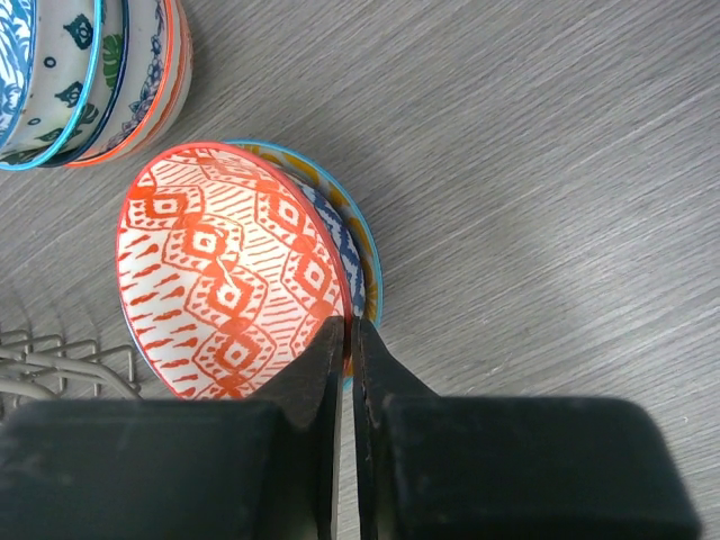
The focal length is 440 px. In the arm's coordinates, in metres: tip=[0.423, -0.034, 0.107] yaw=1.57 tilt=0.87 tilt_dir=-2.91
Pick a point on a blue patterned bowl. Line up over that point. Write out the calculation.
Blue patterned bowl: at (341, 235)
Going straight down, the gripper lands at: (393, 302)
Gap right in the image ≈ -0.002 m
Gap up in the image ≈ 0.031 m
Image right, in the arm's axes = (cos(yaw), sin(yaw)) = (cos(1.57), sin(1.57)) = (0.001, 1.000)
Image up, in the arm's axes = (-sin(yaw), cos(yaw)) = (-1.000, 0.001)
Move = gap right * image right + gap up * image up = -0.002 * (0.001, 1.000) + 0.031 * (-1.000, 0.001) = (-0.031, -0.002) m
Goal = tip + move = (0.423, -0.034) + (-0.031, -0.002) = (0.392, -0.036) m
Length of the move = sqrt((-0.031)^2 + (-0.002)^2) = 0.031 m
Already lined up (within 0.02 m)? 0.031 >= 0.02, so no
